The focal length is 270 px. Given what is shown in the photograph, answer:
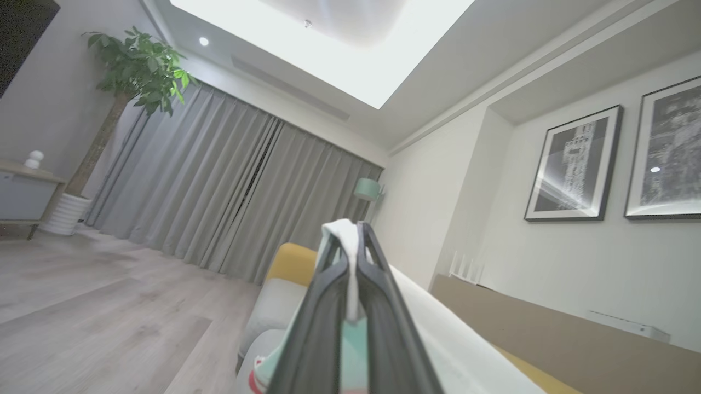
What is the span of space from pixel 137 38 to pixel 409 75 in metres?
2.495

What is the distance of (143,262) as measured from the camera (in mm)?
2405

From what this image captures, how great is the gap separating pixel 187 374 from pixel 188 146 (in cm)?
273.0

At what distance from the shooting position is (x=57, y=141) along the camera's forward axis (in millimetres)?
2113

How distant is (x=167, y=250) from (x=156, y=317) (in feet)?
5.487

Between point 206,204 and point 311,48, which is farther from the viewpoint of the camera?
point 206,204

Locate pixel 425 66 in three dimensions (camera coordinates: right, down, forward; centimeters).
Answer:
(62.6, -119.8, 222.2)

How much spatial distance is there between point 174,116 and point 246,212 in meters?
1.419

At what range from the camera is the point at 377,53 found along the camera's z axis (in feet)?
7.480

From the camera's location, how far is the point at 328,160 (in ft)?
11.854

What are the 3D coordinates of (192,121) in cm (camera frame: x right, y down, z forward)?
(-190.9, -106.5, 319.1)

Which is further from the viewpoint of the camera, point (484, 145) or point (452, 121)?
point (452, 121)

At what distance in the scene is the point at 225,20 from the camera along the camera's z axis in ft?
8.305

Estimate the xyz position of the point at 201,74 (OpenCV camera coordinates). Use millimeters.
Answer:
(-1826, -1662, 3226)

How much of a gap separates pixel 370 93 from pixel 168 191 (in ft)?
8.318

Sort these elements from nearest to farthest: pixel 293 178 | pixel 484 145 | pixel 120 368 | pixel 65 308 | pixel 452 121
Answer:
pixel 120 368 → pixel 65 308 → pixel 484 145 → pixel 452 121 → pixel 293 178

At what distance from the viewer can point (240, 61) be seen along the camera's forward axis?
10.161 feet

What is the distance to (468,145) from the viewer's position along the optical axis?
1.993 meters

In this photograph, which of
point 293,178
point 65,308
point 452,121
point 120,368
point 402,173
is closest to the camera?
point 120,368

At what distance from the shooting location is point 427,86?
2413mm

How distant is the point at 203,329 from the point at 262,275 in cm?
158.9

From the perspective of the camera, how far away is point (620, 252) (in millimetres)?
1067
